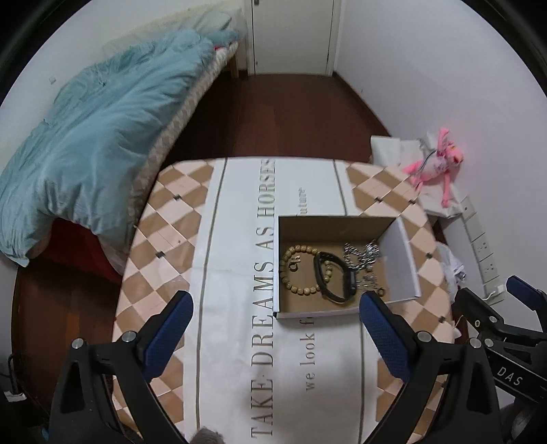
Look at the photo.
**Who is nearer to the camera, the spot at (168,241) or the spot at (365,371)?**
The spot at (365,371)

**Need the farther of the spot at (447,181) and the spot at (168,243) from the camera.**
The spot at (447,181)

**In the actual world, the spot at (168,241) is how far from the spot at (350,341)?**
32.3 cm

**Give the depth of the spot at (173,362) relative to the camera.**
22.7 cm

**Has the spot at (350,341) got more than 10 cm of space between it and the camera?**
Yes

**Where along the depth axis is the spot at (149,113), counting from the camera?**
40.0 cm

